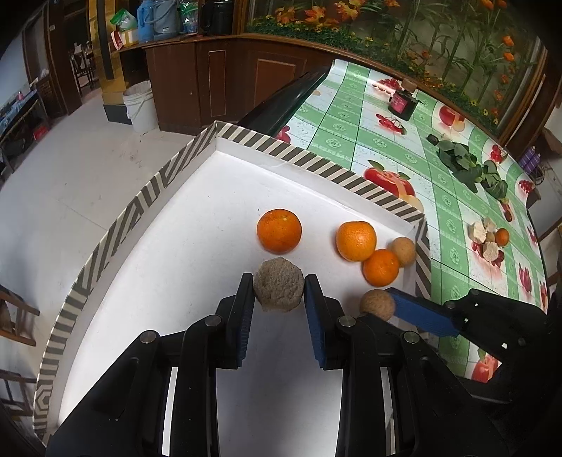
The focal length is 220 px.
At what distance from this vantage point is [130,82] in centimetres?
115.6

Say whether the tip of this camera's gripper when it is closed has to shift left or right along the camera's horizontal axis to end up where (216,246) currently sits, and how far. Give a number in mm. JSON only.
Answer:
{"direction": "left", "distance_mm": 46}

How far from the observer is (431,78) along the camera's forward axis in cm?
76.6

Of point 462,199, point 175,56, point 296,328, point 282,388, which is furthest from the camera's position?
point 175,56

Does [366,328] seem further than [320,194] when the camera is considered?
No

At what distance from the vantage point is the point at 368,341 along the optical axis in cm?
6.6

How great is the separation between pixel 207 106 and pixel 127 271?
1.431 meters

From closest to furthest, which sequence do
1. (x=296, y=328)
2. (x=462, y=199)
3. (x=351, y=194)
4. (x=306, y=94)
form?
(x=296, y=328), (x=351, y=194), (x=462, y=199), (x=306, y=94)

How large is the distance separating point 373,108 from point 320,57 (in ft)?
2.761

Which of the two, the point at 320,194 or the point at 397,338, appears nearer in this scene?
the point at 397,338

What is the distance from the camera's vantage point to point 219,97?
120.1 centimetres

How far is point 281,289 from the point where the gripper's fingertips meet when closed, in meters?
0.023

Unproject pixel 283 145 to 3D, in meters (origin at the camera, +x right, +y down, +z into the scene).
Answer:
(0.005, -0.076, 0.183)

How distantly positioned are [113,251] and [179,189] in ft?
0.267

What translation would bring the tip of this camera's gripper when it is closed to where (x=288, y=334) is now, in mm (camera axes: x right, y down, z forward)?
(7, 37, 5)

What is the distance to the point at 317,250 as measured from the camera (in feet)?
0.569

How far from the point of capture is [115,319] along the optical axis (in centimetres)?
11.0

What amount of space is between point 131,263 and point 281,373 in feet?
0.431

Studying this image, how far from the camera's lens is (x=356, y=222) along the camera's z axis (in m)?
0.159

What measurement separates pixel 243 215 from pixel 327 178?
82 millimetres

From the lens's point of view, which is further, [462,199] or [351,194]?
[462,199]

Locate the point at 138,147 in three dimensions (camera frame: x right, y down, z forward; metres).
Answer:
(-1.042, -0.612, 1.289)

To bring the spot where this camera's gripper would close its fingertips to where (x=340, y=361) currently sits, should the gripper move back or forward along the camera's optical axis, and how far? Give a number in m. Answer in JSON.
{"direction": "back", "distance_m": 0.064}

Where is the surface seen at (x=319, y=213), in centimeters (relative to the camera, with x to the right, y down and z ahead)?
(3.7, -1.5, 19.3)

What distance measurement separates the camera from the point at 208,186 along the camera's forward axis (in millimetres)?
185

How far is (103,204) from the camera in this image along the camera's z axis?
1017 millimetres

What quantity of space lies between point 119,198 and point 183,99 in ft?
2.483
